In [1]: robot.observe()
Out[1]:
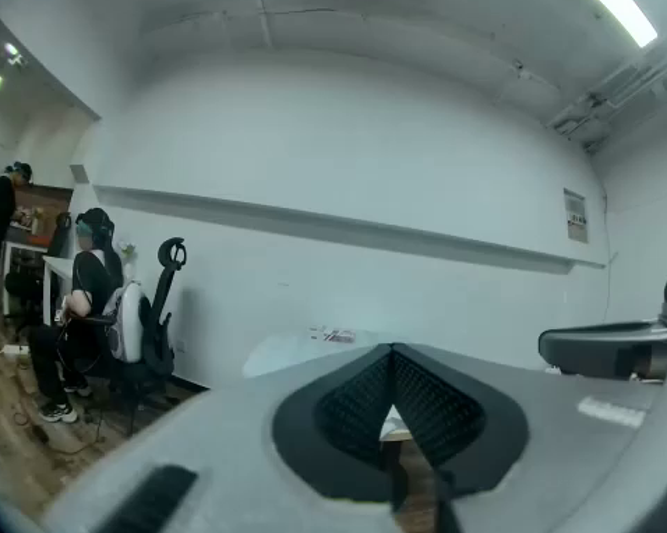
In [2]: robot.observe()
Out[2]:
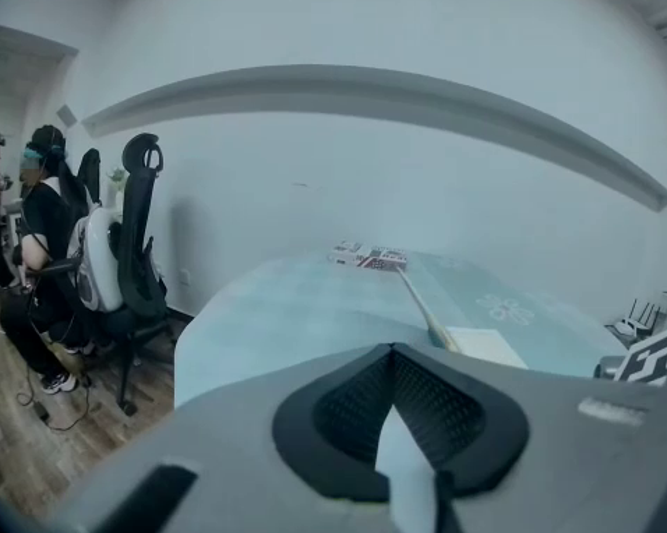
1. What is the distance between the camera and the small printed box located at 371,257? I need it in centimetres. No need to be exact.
68 cm or so.
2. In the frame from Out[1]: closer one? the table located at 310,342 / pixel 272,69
That's the table located at 310,342.
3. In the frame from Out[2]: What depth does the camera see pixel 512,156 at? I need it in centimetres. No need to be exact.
Estimated at 68 cm.
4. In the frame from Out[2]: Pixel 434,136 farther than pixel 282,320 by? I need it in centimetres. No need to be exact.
About 36 cm.
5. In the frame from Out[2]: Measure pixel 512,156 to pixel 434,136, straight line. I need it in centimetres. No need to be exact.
Roughly 41 cm in a straight line.
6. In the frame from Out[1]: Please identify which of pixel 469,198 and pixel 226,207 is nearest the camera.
Should be pixel 469,198.
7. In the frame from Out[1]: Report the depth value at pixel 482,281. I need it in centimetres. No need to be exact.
That's 142 cm.
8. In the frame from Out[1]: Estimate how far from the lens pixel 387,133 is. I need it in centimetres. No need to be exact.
About 137 cm.
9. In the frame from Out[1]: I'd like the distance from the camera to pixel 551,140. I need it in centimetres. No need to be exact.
Roughly 126 cm.
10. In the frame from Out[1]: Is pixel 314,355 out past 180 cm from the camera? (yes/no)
No
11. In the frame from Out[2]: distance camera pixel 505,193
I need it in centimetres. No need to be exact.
Maybe 75 cm.
